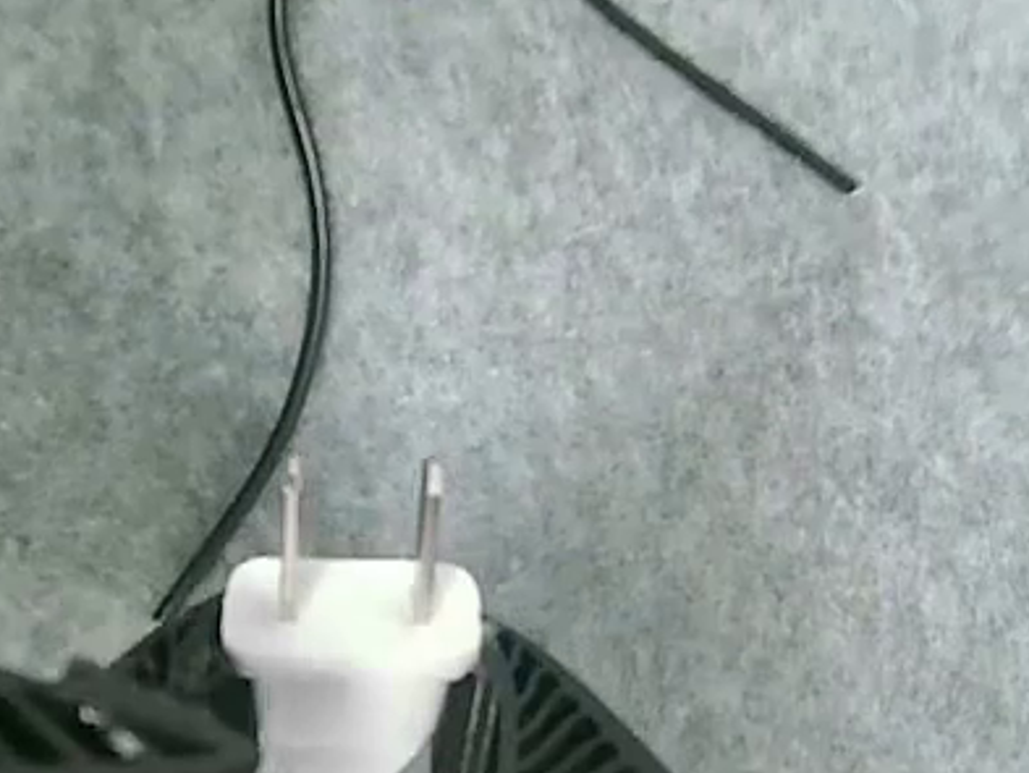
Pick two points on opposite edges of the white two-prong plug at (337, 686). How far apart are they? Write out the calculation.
Physical size: about 2.3 cm
Edge pixels: (221, 629), (433, 733)
Size in the image = sqrt((433 - 221)^2 + (733 - 629)^2) = 236 px
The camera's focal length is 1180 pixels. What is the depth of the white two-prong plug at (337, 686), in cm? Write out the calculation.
Depth = focal length * physical size / size in the image = 1180 * 2.3 / 236 = 11.5 cm
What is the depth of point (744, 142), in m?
0.266
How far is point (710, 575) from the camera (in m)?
0.271
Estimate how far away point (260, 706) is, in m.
0.112
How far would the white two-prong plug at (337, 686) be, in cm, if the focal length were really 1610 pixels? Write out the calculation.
Depth = focal length * physical size / size in the image = 1610 * 2.3 / 236 = 15.7 cm
